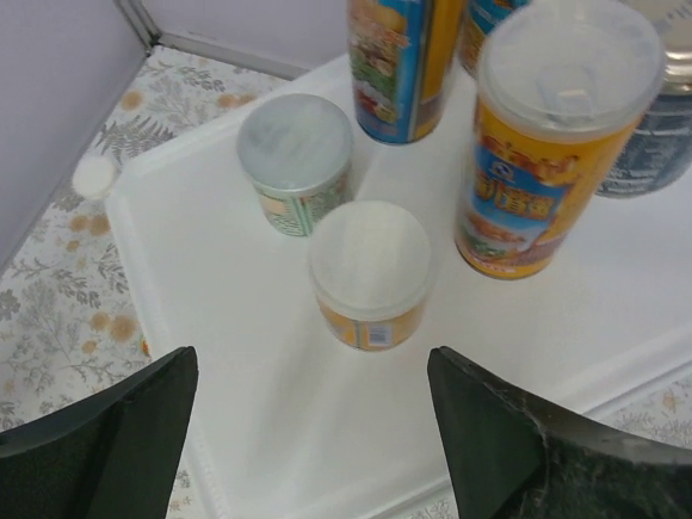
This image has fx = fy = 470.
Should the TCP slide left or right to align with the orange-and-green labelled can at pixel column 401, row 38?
Right for the orange-and-green labelled can at pixel column 401, row 38.
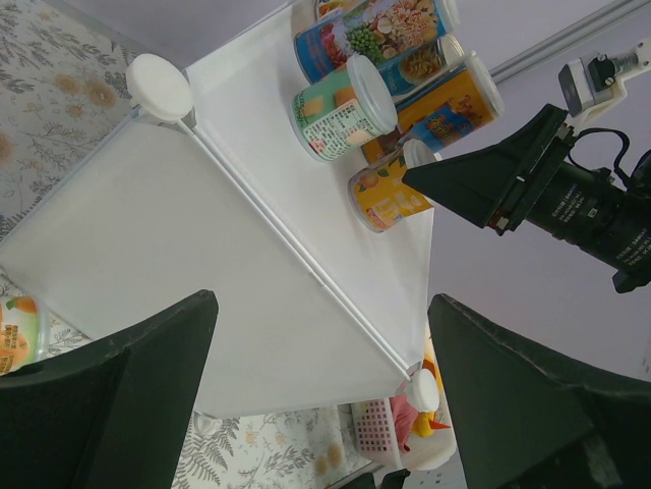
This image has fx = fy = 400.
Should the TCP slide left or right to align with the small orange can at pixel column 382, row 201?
Right for the small orange can at pixel column 382, row 201.
